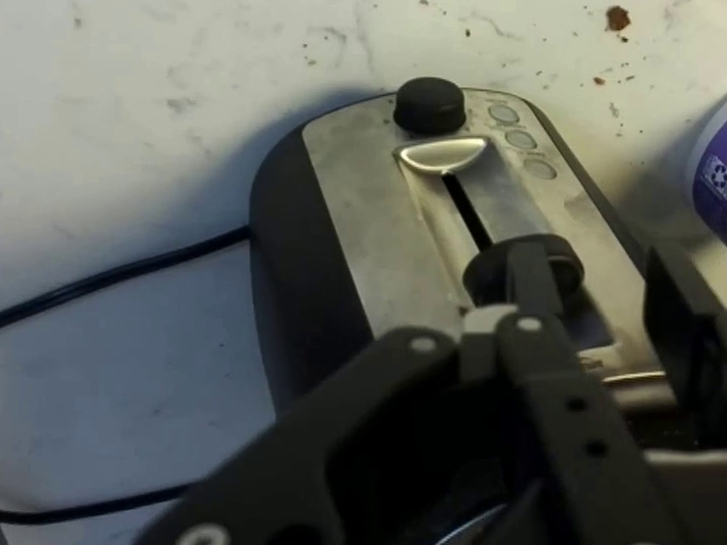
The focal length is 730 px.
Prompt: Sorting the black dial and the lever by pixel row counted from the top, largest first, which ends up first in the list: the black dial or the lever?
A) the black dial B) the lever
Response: B

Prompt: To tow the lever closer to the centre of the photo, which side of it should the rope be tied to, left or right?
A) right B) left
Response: B

